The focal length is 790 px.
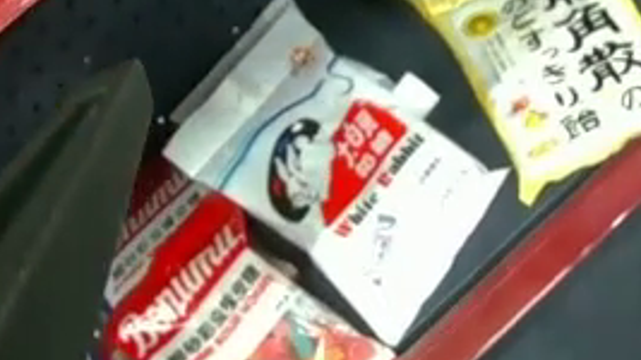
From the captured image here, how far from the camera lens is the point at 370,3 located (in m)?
0.646

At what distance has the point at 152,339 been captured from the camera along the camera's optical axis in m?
0.558

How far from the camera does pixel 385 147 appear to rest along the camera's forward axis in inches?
21.28

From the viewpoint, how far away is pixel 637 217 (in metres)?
0.893

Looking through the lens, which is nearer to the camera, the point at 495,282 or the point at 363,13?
the point at 495,282

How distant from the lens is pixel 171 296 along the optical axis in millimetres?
557

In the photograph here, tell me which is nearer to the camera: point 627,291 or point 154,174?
point 154,174

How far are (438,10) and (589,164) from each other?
17.5cm

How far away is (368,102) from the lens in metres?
0.554

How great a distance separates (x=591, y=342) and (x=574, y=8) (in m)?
0.463

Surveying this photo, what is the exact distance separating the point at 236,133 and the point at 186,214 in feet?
0.245

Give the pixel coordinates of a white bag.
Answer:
(342, 174)

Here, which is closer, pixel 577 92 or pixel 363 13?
pixel 577 92

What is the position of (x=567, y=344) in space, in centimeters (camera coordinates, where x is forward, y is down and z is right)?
(87.8, 18.5, 28.0)

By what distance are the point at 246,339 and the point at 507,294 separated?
0.177 metres

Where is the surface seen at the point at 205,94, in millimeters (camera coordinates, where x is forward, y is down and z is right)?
(631, -67, -88)

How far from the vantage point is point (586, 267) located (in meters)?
0.896

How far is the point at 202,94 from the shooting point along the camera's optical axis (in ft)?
2.090
